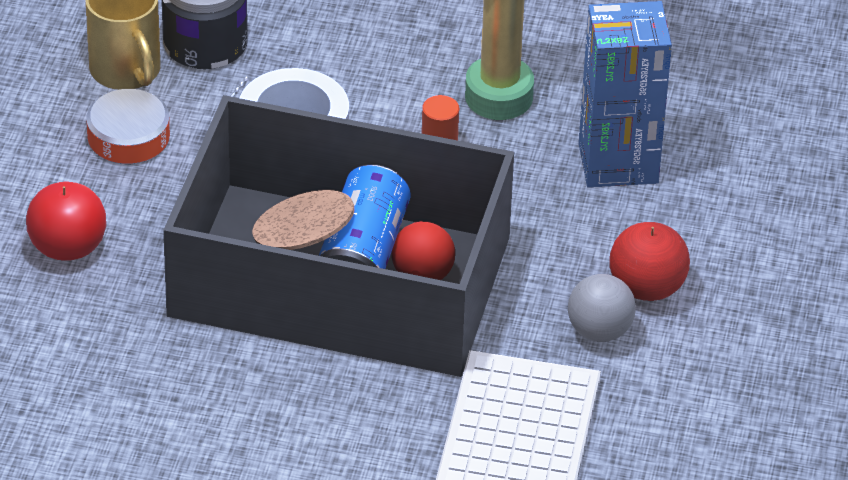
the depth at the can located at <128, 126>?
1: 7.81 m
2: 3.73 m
2
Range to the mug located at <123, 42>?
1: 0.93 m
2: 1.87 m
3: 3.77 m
3
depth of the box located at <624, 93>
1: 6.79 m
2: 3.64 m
2
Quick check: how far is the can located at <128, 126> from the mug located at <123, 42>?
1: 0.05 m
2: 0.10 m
2
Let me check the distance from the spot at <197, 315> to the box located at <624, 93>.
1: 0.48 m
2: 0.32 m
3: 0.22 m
1
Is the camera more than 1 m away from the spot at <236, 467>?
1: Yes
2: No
1
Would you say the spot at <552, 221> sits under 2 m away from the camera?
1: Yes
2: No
2
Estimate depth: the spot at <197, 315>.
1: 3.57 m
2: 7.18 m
1
